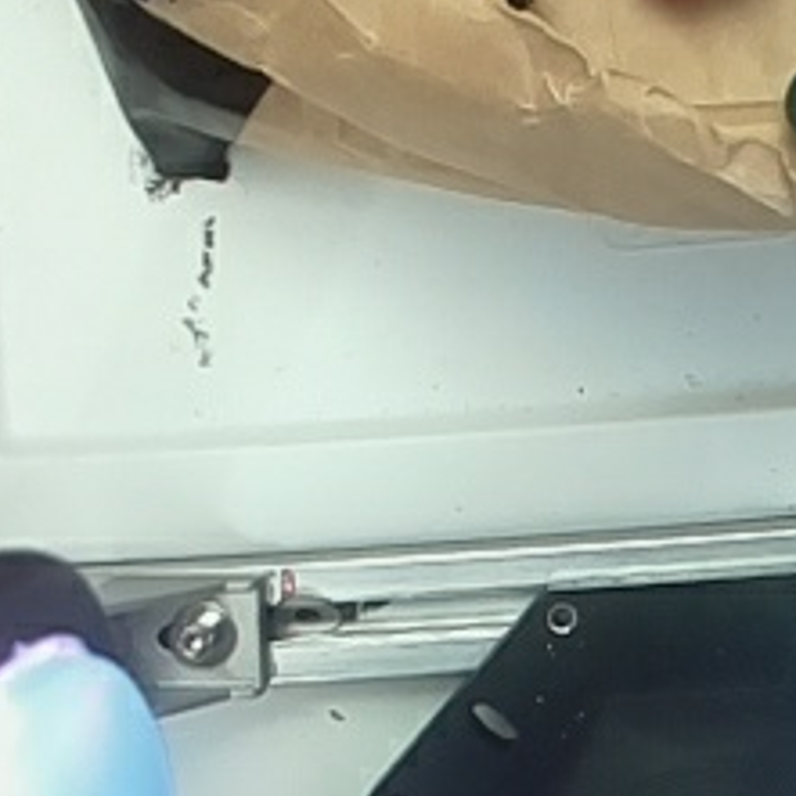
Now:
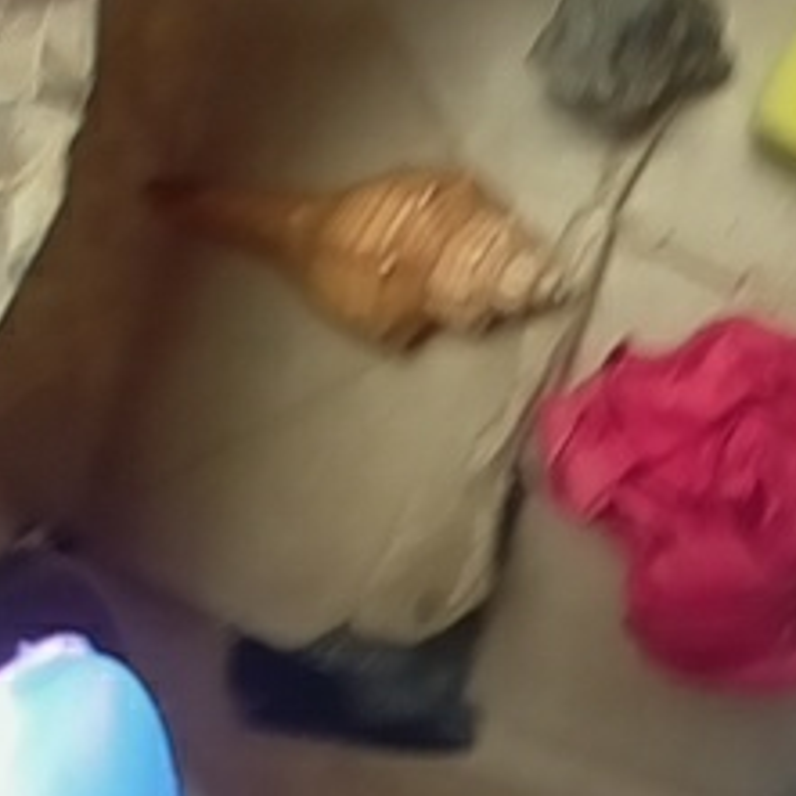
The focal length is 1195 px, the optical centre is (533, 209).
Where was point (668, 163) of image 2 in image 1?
out of view
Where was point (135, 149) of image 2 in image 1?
out of view
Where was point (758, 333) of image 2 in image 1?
out of view
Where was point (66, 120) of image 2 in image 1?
out of view
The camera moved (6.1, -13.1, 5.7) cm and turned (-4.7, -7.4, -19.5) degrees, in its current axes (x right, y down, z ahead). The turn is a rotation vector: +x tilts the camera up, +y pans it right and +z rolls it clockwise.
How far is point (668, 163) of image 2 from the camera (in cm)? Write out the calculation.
Same point in image 1: out of view, so can't triangulate
Estimated depth ≈ 22.5 cm
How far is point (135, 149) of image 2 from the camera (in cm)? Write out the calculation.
Same point in image 1: out of view, so can't triangulate
Estimated depth ≈ 24.0 cm
